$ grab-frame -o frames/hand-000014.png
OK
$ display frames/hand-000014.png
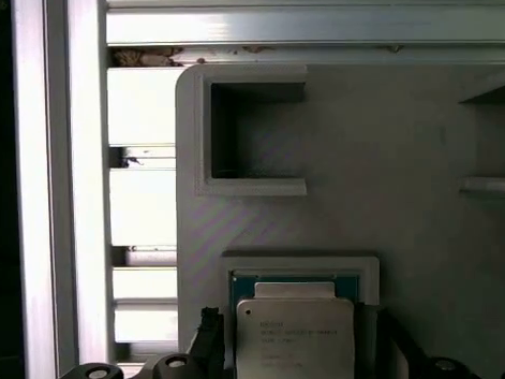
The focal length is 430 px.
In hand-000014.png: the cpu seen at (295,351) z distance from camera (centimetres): 15
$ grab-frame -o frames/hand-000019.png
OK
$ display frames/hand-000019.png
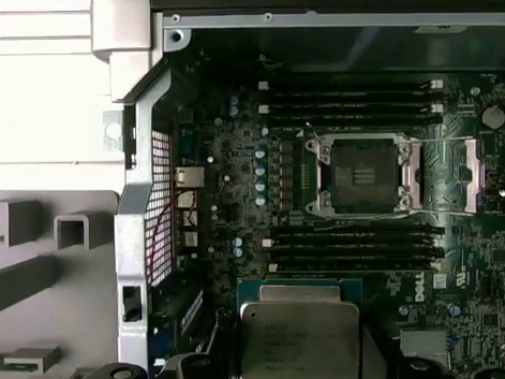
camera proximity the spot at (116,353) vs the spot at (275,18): spot at (275,18)
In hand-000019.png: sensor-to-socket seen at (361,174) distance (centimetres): 37
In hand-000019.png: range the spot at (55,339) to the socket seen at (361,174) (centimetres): 33
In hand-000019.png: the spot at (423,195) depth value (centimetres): 37
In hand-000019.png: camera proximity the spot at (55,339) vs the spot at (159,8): spot at (159,8)
